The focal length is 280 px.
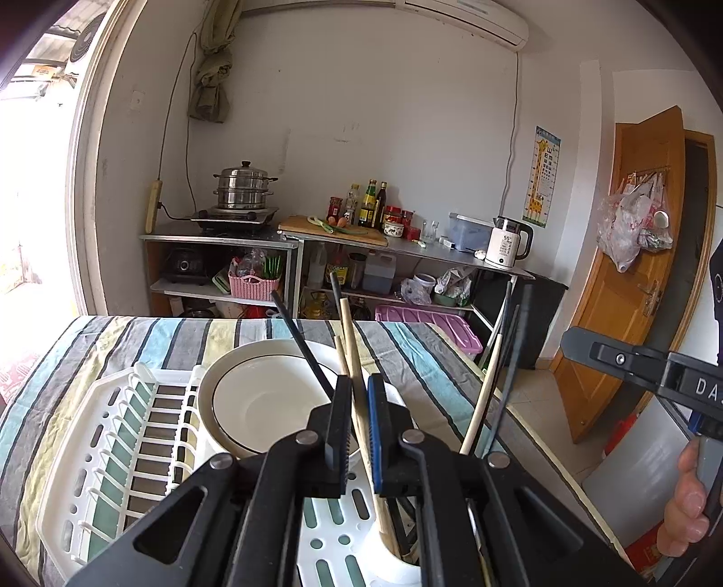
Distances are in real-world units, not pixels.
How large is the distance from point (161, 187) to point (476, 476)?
4.734 feet

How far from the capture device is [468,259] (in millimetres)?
1203

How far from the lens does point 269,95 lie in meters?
1.12

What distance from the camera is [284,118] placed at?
119.2cm

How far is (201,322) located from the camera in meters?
0.41

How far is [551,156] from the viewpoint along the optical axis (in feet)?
4.34

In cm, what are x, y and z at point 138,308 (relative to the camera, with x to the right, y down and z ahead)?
(-101.6, -0.9, 100.3)

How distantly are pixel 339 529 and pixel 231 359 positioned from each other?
18.0cm

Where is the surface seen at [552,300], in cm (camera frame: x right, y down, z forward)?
(132.9, -7.2, 155.5)

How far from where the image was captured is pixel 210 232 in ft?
3.29

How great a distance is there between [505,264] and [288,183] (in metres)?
1.18

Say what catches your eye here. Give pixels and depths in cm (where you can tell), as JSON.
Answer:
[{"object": "kettle", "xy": [508, 242], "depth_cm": 111.0}, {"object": "steamer pot", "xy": [243, 183], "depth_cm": 104.7}, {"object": "white dish rack", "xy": [113, 447]}, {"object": "black chopstick", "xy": [300, 338]}, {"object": "wooden chopstick", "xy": [351, 343]}, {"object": "white cylindrical utensil holder", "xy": [384, 554]}]

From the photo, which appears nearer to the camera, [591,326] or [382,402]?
[382,402]

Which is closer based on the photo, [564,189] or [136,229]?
[136,229]

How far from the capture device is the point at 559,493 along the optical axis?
0.21 m

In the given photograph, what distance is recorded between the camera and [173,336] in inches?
14.27

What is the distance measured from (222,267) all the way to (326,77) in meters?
1.17

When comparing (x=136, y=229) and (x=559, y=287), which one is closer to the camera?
(x=136, y=229)
